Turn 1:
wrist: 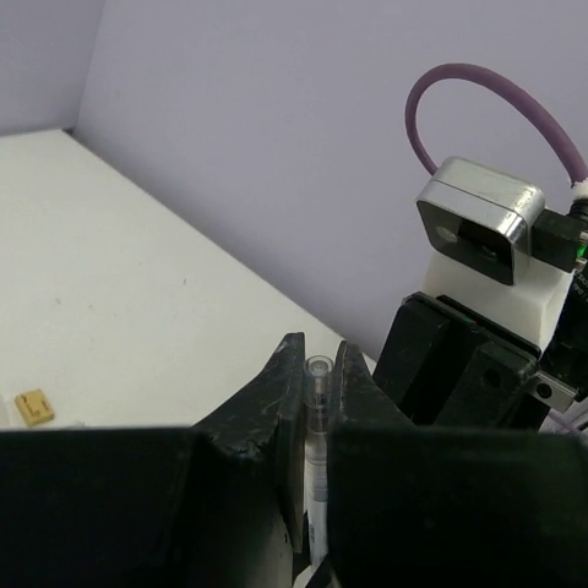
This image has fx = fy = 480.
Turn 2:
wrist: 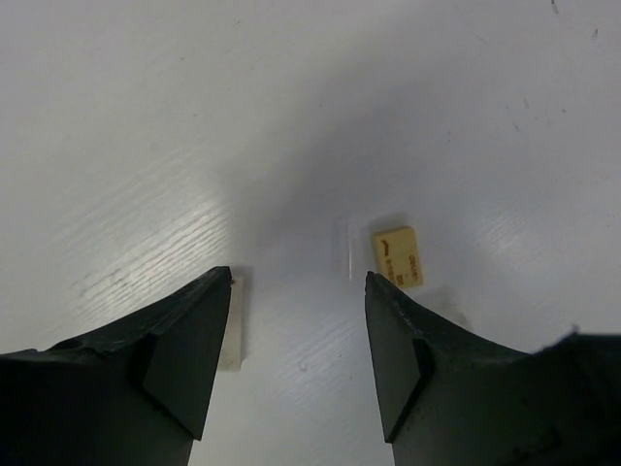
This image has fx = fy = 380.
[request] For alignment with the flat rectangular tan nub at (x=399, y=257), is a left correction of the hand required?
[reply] no
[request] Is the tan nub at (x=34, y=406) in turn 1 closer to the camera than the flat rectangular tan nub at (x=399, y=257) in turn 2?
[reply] no
